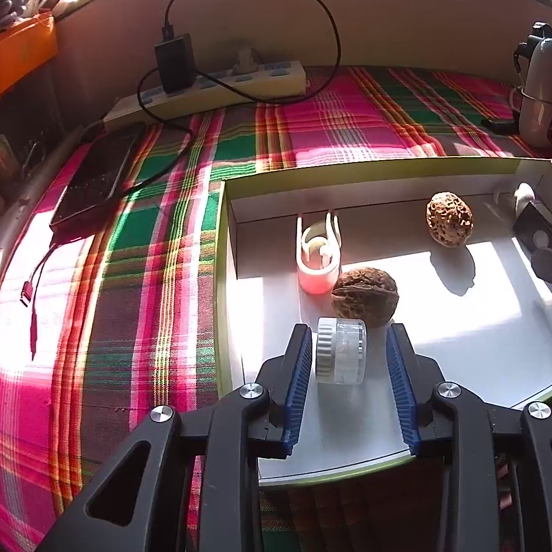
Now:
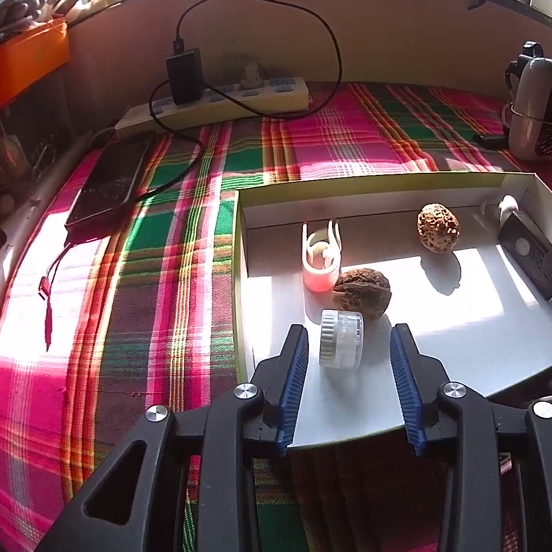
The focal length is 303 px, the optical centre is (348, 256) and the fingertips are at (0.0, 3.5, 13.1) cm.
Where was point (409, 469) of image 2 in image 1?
[417, 493]
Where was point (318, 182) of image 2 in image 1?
[315, 170]
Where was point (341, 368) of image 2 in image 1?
[341, 384]
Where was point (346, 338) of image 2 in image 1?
[347, 351]
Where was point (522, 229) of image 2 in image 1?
[540, 219]
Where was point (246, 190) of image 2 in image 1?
[235, 180]
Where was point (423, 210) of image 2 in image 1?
[433, 200]
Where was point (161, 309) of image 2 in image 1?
[144, 315]
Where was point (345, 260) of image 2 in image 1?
[346, 257]
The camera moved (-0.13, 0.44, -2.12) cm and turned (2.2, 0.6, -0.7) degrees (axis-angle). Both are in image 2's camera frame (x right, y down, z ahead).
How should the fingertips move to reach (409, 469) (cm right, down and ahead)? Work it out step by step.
Same point in image 1: (417, 493)
Lens distortion: too large to triangulate
Depth by eye ≈ 11.4 cm
Right of the camera ≈ 2.9 cm
Down from the camera ≈ 9.9 cm
From the fingertips = (right, down, depth) − fingertips = (2.9, 9.9, 11.4) − (0.0, 3.5, 13.1) = (2.9, 6.4, -1.7) cm
Is that point where the fingertips would close? no
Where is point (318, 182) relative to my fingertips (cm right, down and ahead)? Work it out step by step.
Same point in image 1: (315, 170)
Lens distortion: small
Without the rotation = (315, 170) rotated by (-2.2, -0.6, 0.7) degrees = (313, 182)
Shift in x = 313 − 318 = -5 px, too small to triangulate
Depth by eye ≈ 18.6 cm
Right of the camera = (x − centre x) × depth / focal length = (318 − 348) × 18.6 / 303 = -1.8 cm
Down from the camera = (y − centre y) × depth / focal length = (182 − 256) × 18.6 / 303 = -4.5 cm
From the fingertips = (right, down, depth) − fingertips = (-1.8, -4.5, 18.6) − (0.0, 3.5, 13.1) = (-1.8, -8.0, 5.5) cm
Is that point where the fingertips would close? no
